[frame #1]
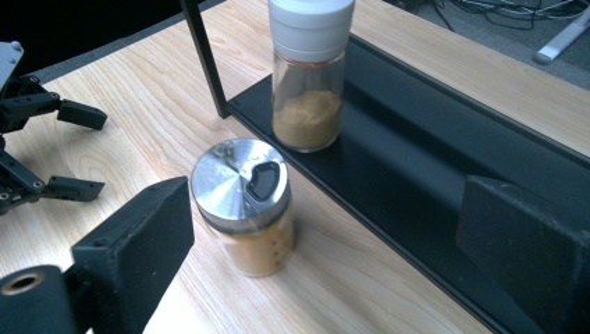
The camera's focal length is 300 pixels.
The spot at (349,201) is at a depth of 0.255 m.
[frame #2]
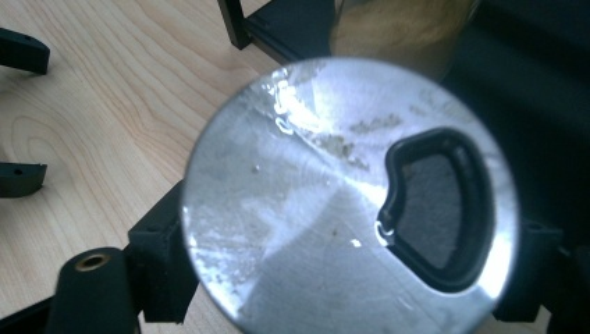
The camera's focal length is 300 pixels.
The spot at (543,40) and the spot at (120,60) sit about 0.266 m from each other.
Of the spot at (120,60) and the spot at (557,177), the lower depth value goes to the spot at (557,177).
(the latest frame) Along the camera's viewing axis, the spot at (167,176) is 0.162 m out.
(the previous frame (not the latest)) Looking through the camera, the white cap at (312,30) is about 0.184 m away.
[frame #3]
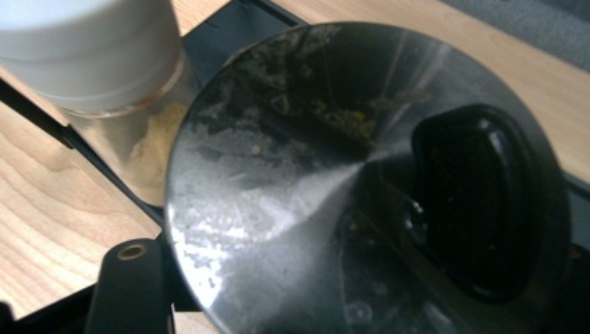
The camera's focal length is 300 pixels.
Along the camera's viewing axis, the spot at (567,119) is 0.250 m out.
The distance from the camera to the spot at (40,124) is 0.193 m.
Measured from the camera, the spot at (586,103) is 0.258 m away.
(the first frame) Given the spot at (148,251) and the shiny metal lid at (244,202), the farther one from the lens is the shiny metal lid at (244,202).
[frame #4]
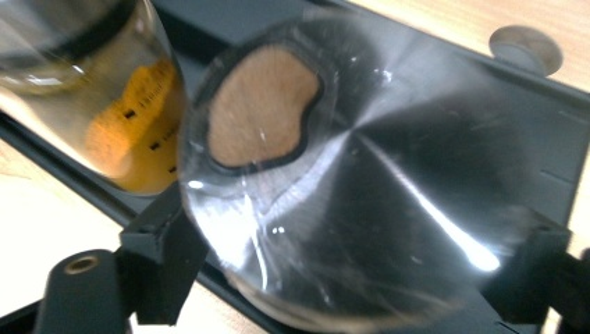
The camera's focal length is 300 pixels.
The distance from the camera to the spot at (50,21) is 0.066 m.
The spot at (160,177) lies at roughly 0.108 m from the camera.
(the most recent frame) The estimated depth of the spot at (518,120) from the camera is 0.187 m.
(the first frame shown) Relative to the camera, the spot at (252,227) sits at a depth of 0.155 m.
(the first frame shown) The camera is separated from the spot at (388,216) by 0.248 m.
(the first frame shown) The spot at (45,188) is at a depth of 0.230 m.
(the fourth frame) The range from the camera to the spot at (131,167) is 0.107 m.
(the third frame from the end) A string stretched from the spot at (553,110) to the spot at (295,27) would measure 0.151 m.
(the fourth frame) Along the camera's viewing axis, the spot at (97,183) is 0.165 m out.
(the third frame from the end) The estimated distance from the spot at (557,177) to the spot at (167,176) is 0.196 m.
